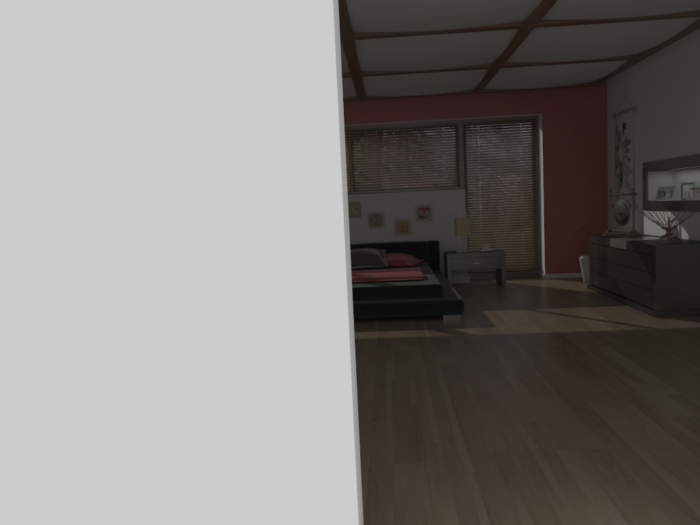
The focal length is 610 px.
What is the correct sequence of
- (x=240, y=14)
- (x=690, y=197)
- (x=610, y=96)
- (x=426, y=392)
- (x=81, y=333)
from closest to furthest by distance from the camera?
(x=240, y=14) → (x=81, y=333) → (x=426, y=392) → (x=690, y=197) → (x=610, y=96)

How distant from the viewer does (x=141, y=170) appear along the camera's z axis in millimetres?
1544

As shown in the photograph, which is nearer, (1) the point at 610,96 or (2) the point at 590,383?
(2) the point at 590,383

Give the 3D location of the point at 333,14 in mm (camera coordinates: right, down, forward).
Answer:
(-41, -606, 1478)

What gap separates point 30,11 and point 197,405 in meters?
1.08

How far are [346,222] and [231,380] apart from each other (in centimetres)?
52

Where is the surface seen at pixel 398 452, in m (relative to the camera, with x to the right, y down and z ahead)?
(0.21, 0.82, 2.60)

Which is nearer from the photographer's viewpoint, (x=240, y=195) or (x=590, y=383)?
(x=240, y=195)

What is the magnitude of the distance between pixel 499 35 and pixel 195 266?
13.6 ft

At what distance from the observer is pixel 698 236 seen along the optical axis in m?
5.48

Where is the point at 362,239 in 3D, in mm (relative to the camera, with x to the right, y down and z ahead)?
(163, -296, 7837)

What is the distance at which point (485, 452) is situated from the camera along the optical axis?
8.41ft

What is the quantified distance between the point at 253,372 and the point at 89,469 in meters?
0.53

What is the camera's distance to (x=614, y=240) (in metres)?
6.02

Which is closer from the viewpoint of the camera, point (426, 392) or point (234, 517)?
point (234, 517)

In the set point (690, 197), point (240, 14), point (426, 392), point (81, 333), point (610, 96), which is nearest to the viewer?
point (240, 14)

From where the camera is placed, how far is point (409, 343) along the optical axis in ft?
15.1

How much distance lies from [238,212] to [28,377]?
0.73 m

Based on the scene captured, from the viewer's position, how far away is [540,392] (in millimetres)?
3306

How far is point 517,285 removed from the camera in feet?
24.2

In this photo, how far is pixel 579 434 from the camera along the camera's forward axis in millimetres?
2707

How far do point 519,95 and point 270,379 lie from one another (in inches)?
273

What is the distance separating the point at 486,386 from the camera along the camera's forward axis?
3.46 m
